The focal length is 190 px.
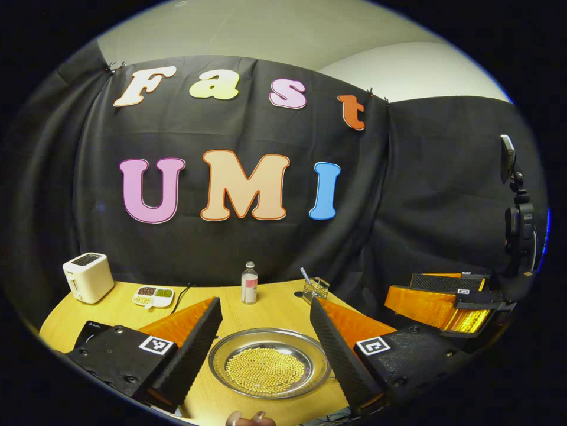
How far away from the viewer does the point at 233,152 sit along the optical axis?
25.72 inches

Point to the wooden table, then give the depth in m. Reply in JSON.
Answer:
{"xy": [279, 310], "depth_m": 0.579}

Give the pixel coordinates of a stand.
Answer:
[518,225]

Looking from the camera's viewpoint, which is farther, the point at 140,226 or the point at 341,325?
the point at 140,226

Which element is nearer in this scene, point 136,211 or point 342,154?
point 136,211

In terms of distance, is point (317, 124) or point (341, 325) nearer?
point (341, 325)

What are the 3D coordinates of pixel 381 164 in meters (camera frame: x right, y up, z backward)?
(0.500, 0.279, -0.840)

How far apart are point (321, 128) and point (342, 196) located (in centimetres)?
36.5

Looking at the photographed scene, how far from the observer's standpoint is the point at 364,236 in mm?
908

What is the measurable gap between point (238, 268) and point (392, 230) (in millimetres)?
741

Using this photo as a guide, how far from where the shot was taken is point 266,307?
59.1 cm

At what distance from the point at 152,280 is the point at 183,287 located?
0.557 ft

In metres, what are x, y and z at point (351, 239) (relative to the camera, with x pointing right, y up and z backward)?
(0.343, -0.148, -0.902)

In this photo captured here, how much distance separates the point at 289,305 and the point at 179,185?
0.65 metres

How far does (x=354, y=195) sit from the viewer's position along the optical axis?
2.761ft

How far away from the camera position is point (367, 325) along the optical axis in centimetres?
9.4

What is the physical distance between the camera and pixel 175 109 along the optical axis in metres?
0.57

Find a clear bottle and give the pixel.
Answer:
(249, 283)

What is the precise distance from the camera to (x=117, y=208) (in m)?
0.56

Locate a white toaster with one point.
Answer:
[87, 277]

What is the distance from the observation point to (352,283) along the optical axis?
96.3 cm

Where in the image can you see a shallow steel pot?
(269, 362)
